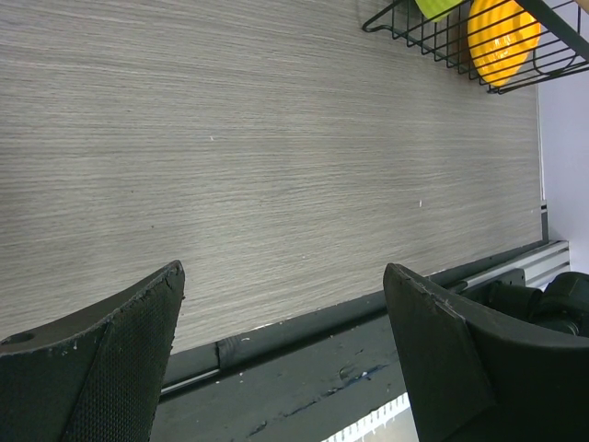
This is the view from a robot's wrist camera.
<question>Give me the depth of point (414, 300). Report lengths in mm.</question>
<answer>113 millimeters.</answer>
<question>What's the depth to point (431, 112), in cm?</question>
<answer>47.2 centimeters.</answer>
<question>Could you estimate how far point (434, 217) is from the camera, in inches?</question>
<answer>18.9 inches.</answer>
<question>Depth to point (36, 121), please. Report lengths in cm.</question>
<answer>23.9 centimeters.</answer>
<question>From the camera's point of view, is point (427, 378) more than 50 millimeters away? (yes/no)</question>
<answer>Yes.</answer>
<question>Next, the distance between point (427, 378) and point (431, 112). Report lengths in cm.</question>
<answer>43.7 centimeters.</answer>
